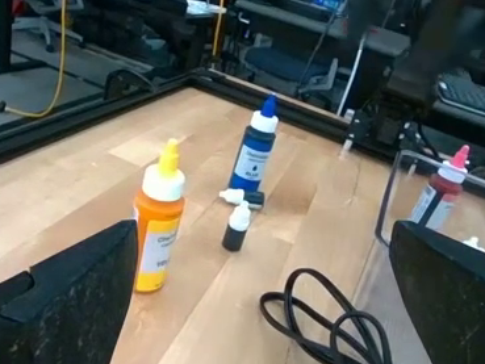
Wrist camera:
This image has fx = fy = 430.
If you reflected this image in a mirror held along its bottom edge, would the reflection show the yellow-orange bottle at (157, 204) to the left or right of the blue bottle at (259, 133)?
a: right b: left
b: left
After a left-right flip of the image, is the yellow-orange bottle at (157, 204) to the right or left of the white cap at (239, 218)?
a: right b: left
a: right
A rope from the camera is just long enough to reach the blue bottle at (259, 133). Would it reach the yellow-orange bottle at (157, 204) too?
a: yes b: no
a: yes
